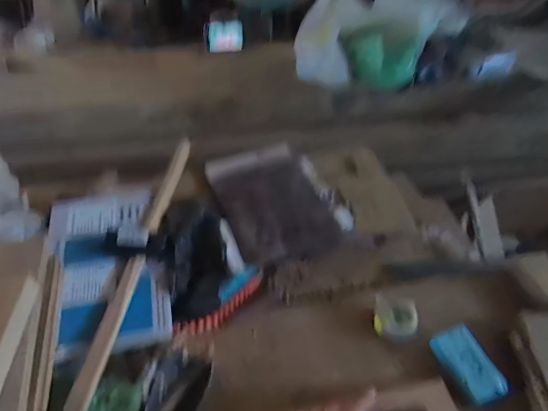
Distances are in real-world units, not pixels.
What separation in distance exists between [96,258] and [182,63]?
850 millimetres

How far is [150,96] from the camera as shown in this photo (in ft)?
3.903

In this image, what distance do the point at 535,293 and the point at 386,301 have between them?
0.900ft

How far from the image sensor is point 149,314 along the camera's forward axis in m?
0.593

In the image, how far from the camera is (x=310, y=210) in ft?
2.399

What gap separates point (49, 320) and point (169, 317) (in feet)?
0.564

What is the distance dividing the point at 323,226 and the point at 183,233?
0.266 meters

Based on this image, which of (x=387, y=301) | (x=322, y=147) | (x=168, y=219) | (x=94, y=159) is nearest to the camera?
(x=387, y=301)

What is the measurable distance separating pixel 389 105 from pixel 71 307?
91.6cm

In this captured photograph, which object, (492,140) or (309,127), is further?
(492,140)

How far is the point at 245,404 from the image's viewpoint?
0.520 m

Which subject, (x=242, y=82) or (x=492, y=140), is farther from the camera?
(x=492, y=140)

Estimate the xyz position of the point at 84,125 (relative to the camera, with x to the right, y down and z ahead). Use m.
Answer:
(-0.566, -0.239, 1.107)

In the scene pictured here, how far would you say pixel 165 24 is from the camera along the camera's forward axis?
2479 mm

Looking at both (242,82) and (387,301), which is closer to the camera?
(387,301)

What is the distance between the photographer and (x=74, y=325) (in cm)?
57.4

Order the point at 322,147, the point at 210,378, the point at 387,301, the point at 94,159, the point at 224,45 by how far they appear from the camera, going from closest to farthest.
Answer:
the point at 210,378
the point at 387,301
the point at 94,159
the point at 322,147
the point at 224,45

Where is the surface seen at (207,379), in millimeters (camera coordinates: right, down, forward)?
(-98, 254, 542)

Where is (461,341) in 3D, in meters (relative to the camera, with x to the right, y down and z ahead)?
(0.294, 0.214, 0.581)

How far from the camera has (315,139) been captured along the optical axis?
1.028 metres

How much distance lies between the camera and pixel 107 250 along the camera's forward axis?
25.56 inches

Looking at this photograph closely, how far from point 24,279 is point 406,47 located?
831 millimetres

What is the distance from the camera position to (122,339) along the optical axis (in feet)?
1.844
